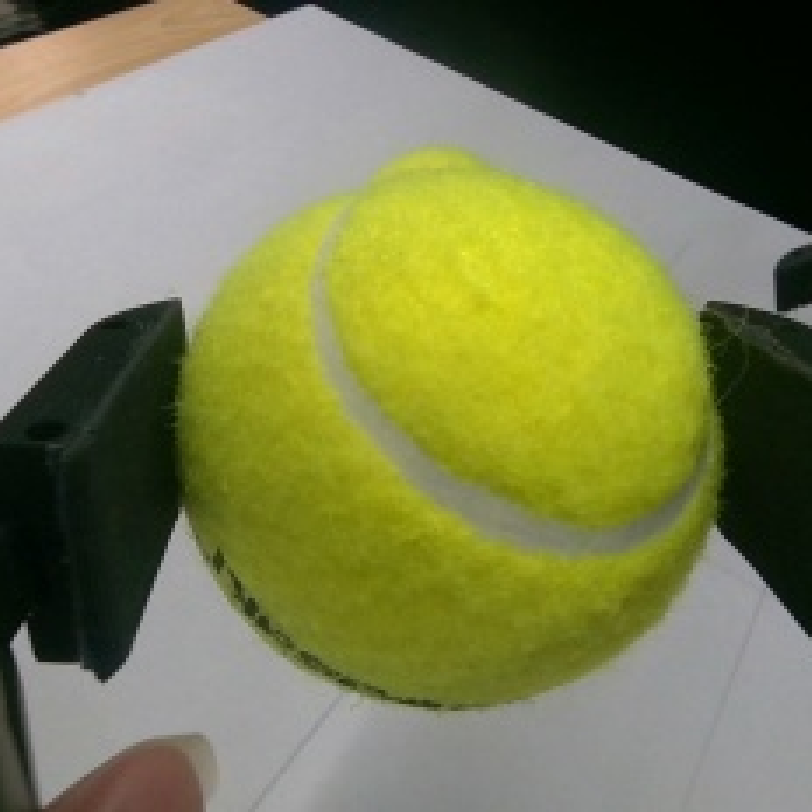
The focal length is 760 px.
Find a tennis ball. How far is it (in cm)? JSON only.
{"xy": [449, 428], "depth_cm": 6.3}
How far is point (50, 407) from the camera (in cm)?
7.6
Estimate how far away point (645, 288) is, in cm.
7.3
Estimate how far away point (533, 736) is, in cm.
21.0
